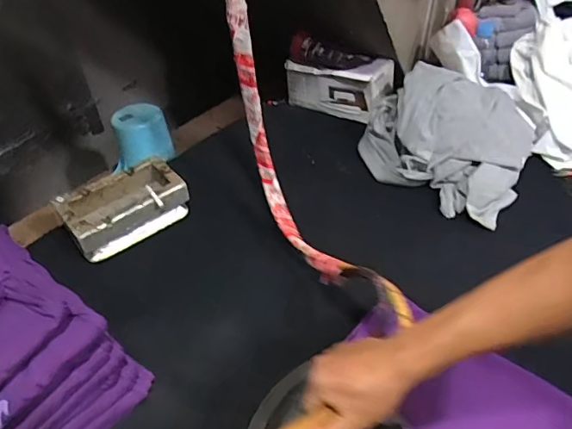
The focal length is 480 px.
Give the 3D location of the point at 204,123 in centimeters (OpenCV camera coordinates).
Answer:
(-22.1, -24.6, 130.1)

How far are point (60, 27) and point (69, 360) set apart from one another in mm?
933

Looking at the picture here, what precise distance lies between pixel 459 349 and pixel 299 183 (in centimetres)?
66.3

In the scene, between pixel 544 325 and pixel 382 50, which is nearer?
pixel 544 325

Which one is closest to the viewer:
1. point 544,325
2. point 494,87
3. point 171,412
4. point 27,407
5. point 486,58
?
point 544,325

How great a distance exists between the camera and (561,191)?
0.992m

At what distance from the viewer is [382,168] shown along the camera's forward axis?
99.6cm

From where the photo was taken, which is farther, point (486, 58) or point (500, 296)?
point (486, 58)

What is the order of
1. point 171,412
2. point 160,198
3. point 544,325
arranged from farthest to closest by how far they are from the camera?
point 160,198 → point 171,412 → point 544,325

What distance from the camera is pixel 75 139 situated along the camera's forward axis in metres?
1.413

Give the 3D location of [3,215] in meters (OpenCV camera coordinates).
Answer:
(-0.763, 0.003, 1.293)

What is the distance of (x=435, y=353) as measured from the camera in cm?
46.8

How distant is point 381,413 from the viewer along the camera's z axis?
46.5cm

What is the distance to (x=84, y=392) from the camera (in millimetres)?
607

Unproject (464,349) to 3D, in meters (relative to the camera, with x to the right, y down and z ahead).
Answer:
(0.172, 0.130, 0.463)

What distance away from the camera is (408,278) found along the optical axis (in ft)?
3.731

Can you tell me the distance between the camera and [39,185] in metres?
1.366

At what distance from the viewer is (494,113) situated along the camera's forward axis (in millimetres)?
978

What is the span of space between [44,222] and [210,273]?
14.92 inches

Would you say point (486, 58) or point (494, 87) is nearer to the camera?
point (494, 87)

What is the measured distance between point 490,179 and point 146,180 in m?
0.671

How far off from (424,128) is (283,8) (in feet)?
1.297

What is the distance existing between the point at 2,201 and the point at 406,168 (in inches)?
41.26
